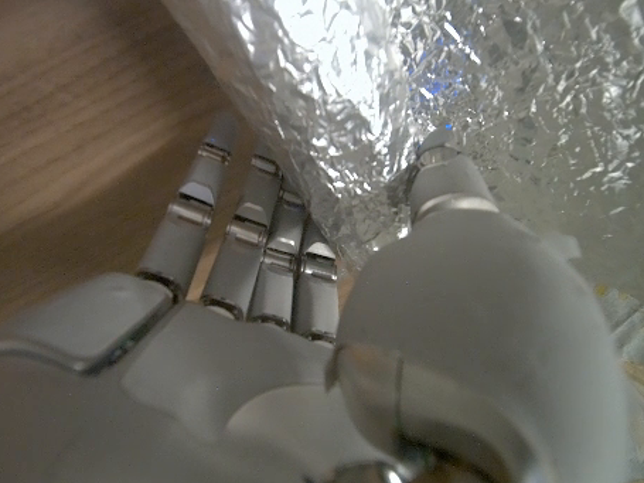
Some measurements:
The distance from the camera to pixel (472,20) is 11 centimeters.
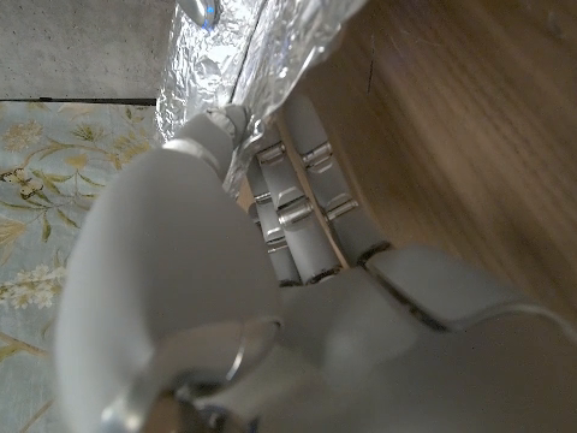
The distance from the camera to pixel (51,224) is 44 centimeters.
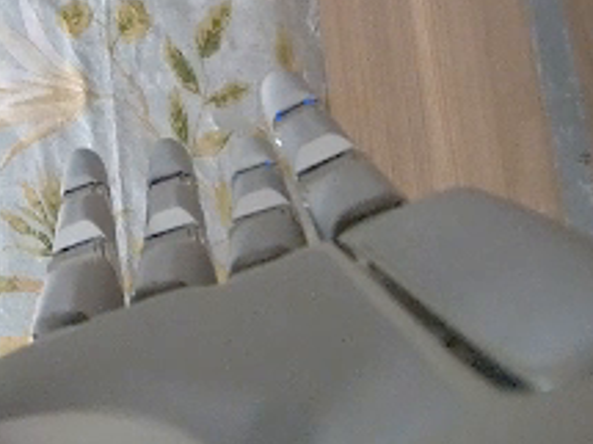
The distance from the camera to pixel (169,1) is 46 centimeters.
